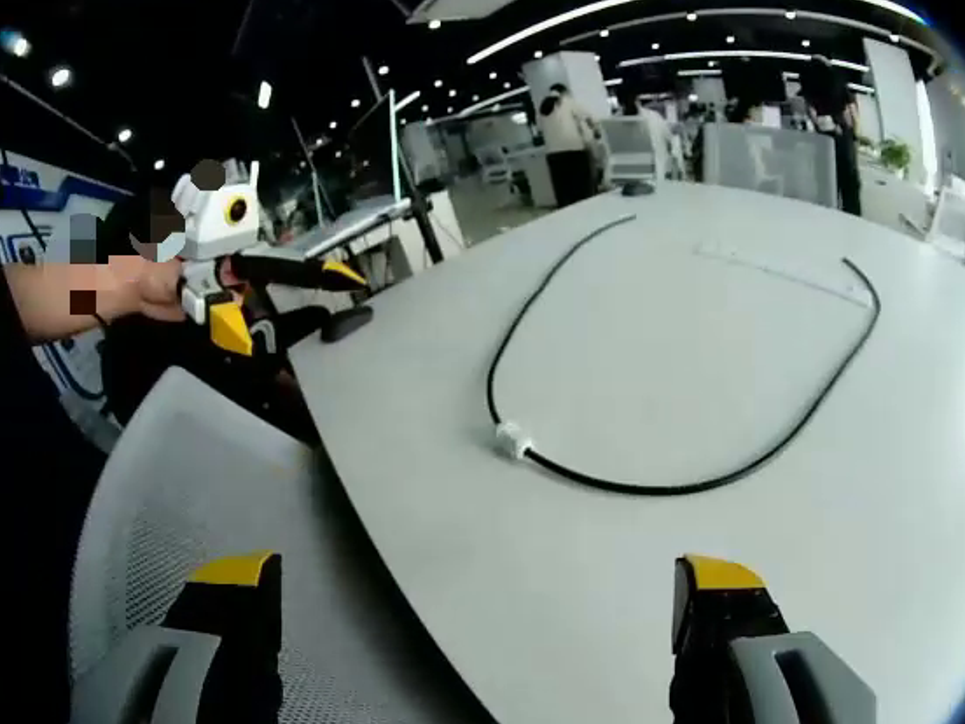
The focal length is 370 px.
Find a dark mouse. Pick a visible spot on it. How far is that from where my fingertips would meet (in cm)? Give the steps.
Where the fingertips would meet: pixel (474, 550), depth ≈ 12.5 cm
Dark mouse: pixel (345, 322), depth ≈ 57.5 cm
Forward = object depth - fingertip depth = 57.5 - 12.5 = 45.0 cm
Right of the fingertips ≈ -19.6 cm
Down from the fingertips ≈ -15.7 cm
Straight-line distance = √(forward² + right² + down²) = √(45.0² + (-19.6)² + (-15.7)²) = 51.5 cm
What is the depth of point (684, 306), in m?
0.37
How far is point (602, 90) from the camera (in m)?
3.58
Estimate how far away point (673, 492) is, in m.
0.20
